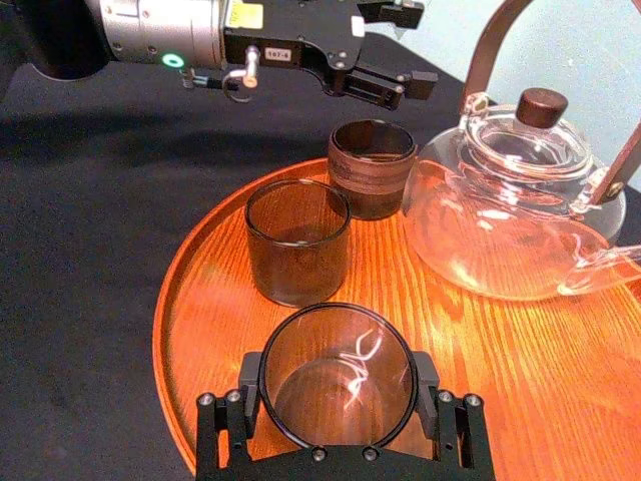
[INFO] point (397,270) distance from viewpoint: 29.0 cm
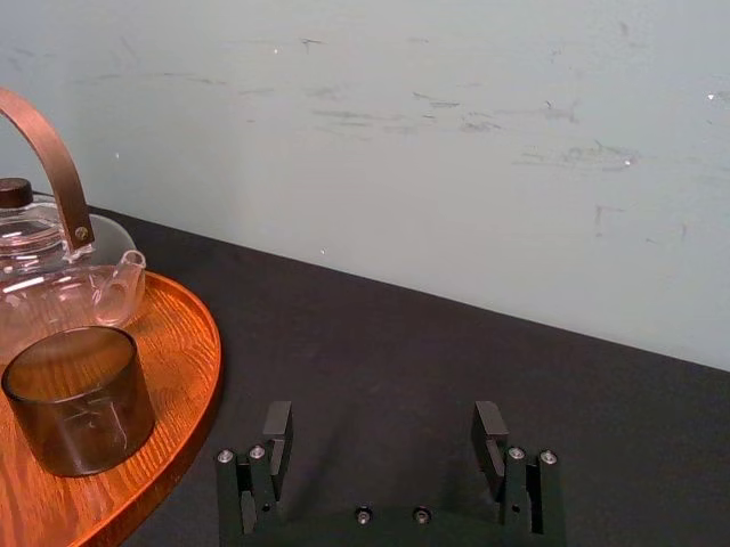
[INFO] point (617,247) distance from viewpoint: 36.8 cm
